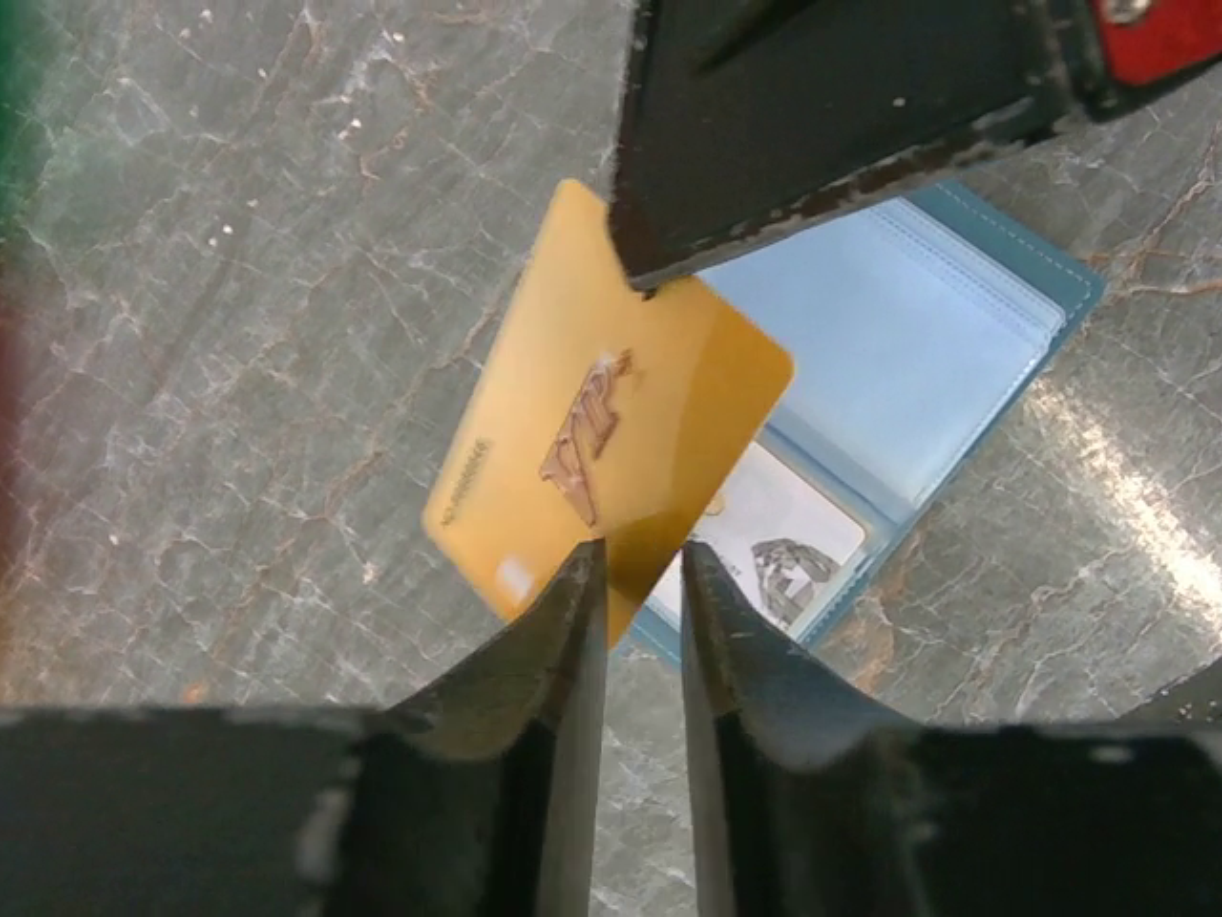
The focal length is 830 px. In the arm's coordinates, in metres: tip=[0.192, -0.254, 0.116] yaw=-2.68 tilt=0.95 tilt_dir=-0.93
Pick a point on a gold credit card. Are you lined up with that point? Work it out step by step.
Gold credit card: at (606, 432)
Spot straight below the gripper: (643, 563)
Gap right in the image ~ -0.004 m
Gap up in the image ~ 0.023 m
Image right, in the arm's axes = (cos(yaw), sin(yaw)) = (cos(-2.68), sin(-2.68)) = (-0.895, -0.445)
Image up, in the arm's axes = (-sin(yaw), cos(yaw)) = (0.445, -0.895)
Move = gap right * image right + gap up * image up = -0.004 * (-0.895, -0.445) + 0.023 * (0.445, -0.895) = (0.014, -0.019) m
New position = tip + move = (0.192, -0.254) + (0.014, -0.019) = (0.206, -0.273) m
Length of the move = sqrt(0.014**2 + (-0.019)**2) = 0.024 m
Lined up (within 0.02 m)? 0.024 >= 0.02, so no
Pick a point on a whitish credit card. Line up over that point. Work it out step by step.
Whitish credit card: at (778, 543)
Spot straight below the gripper: (643, 563)
Gap right in the image ~ 0.015 m
Gap up in the image ~ -0.001 m
Image right, in the arm's axes = (cos(yaw), sin(yaw)) = (cos(-2.68), sin(-2.68)) = (-0.895, -0.445)
Image up, in the arm's axes = (-sin(yaw), cos(yaw)) = (0.445, -0.895)
Move = gap right * image right + gap up * image up = 0.015 * (-0.895, -0.445) + (-0.001) * (0.445, -0.895) = (-0.014, -0.006) m
New position = tip + move = (0.192, -0.254) + (-0.014, -0.006) = (0.178, -0.260) m
Length of the move = sqrt((-0.014)**2 + (-0.006)**2) = 0.015 m
Already lined up (within 0.02 m)? 0.015 < 0.02, so yes
